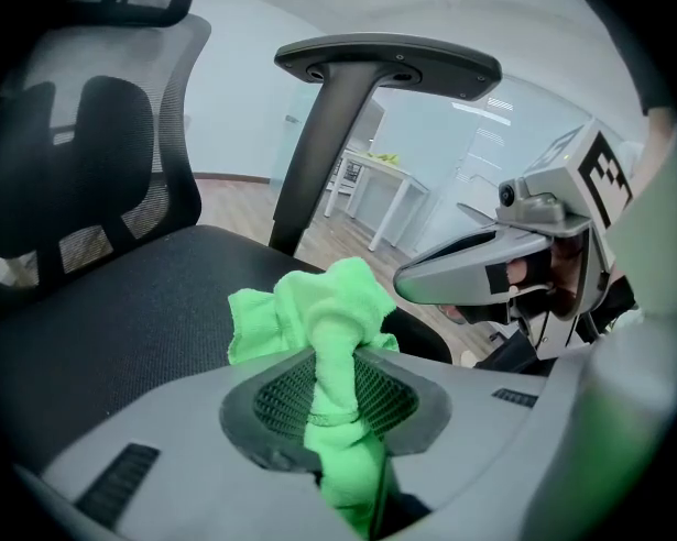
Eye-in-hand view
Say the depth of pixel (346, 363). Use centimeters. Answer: The depth is 9.6 cm.
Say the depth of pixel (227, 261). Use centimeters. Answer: The depth is 16.7 cm.
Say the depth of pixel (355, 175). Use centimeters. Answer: The depth is 259.4 cm.
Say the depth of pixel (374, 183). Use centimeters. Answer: The depth is 195.7 cm.
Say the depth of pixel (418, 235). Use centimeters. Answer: The depth is 174.8 cm.
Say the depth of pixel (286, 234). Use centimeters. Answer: The depth is 22.2 cm.
